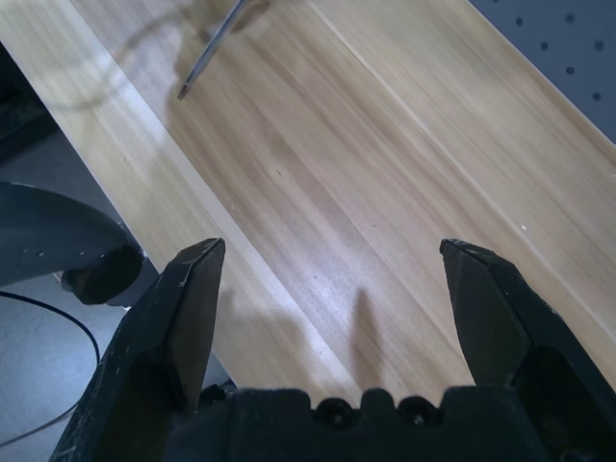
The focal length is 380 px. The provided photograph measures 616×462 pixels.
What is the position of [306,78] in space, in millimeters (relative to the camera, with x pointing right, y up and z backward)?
(2, 102, -259)

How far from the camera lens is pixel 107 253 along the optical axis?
43.2 centimetres

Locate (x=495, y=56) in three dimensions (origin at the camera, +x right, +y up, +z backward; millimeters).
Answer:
(135, 122, -268)

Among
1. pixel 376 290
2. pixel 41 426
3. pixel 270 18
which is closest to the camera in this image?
pixel 376 290

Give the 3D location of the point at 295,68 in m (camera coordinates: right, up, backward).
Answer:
(-0.006, 0.109, -0.261)

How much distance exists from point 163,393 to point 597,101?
0.986 ft

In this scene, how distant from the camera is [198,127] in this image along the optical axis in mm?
246

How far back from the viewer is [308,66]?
0.262 metres

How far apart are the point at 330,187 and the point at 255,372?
0.117 metres

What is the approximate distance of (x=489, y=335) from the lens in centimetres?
9.5

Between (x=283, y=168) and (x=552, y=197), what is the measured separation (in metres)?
0.172

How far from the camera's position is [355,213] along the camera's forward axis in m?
0.235

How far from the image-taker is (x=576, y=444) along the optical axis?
0.068 m

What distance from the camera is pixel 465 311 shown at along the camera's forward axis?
0.110 m

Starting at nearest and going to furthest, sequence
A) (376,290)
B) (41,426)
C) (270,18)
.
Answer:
1. (376,290)
2. (270,18)
3. (41,426)

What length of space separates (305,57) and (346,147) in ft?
0.241

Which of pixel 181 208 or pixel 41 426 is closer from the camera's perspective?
pixel 181 208

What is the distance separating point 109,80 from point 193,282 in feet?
0.713

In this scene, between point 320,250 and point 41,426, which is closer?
point 320,250

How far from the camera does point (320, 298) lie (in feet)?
0.725

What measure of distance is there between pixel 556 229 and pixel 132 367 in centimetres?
25.2

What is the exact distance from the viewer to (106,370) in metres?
0.071

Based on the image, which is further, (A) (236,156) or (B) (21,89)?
(B) (21,89)
